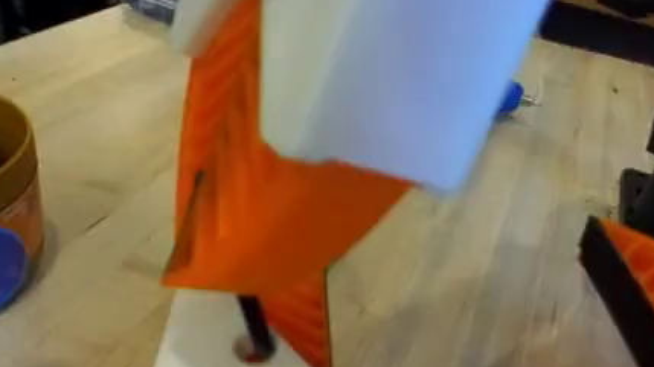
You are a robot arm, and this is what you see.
Operator: Which lies at the greater depth: the spot at column 180, row 280 or the spot at column 551, row 261?
[a] the spot at column 180, row 280
[b] the spot at column 551, row 261
Robot: [b]
Operator: Which lies at the greater depth: the spot at column 276, row 118 or the spot at column 148, row 238?
[a] the spot at column 148, row 238
[b] the spot at column 276, row 118
Robot: [a]
Operator: Which lies at the greater depth: the spot at column 570, row 262 or the spot at column 650, row 247?
[a] the spot at column 650, row 247
[b] the spot at column 570, row 262
Robot: [b]
Operator: Can you tell how far the spot at column 548, row 296 is from the camera?
[a] 0.17 meters
[b] 0.26 meters
[c] 0.41 meters
[d] 0.65 meters
Robot: [c]
